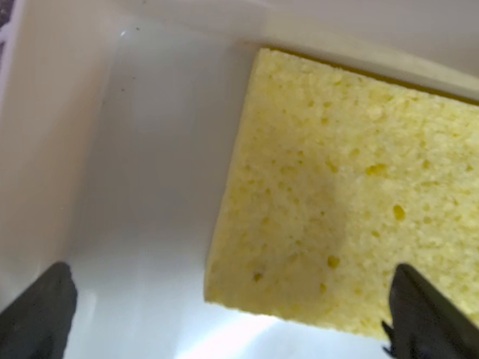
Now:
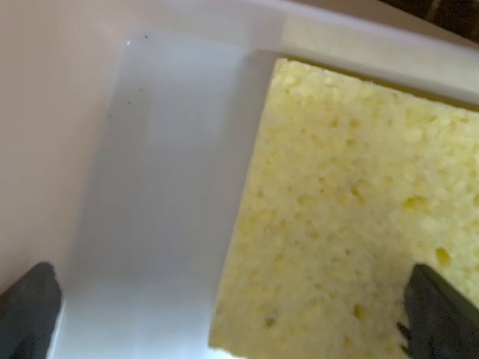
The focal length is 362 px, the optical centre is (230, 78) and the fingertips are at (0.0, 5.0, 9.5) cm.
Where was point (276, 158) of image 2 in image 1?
[261, 136]
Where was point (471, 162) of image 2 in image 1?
[421, 134]
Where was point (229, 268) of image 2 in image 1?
[221, 232]
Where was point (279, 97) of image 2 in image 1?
[263, 82]
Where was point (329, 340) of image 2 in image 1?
[308, 288]
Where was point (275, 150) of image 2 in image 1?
[260, 128]
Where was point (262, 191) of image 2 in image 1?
[249, 164]
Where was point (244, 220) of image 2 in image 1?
[234, 190]
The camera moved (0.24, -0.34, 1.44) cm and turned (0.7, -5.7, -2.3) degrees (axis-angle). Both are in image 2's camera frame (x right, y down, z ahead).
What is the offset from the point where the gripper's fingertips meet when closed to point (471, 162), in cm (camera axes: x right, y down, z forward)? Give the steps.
In image 1: (421, 134)
Lens distortion: small, but non-square pixels can throw off triangulation
Depth ≈ 9.5 cm
Right of the camera = (x − centre x) × depth ÷ focal length = (471 − 230) × 9.5 ÷ 362 = 6.3 cm
Down from the camera = (y − centre y) × depth ÷ focal length = (162 − 78) × 9.5 ÷ 362 = 2.2 cm
From the fingertips = (right, down, depth) − fingertips = (6.3, 2.2, 9.5) − (0.0, 5.0, 9.5) = (6.3, -2.8, 0.0) cm
Between the fingers? no
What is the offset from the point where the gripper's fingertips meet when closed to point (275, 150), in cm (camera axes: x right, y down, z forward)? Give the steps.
In image 1: (260, 128)
Lens distortion: small, but non-square pixels can throw off triangulation
Depth ≈ 9.8 cm
Right of the camera = (x − centre x) × depth ÷ focal length = (275 − 230) × 9.8 ÷ 362 = 1.2 cm
Down from the camera = (y − centre y) × depth ÷ focal length = (150 − 78) × 9.8 ÷ 362 = 1.9 cm
From the fingertips = (right, down, depth) − fingertips = (1.2, 1.9, 9.8) − (0.0, 5.0, 9.5) = (1.2, -3.1, 0.3) cm
Between the fingers? no
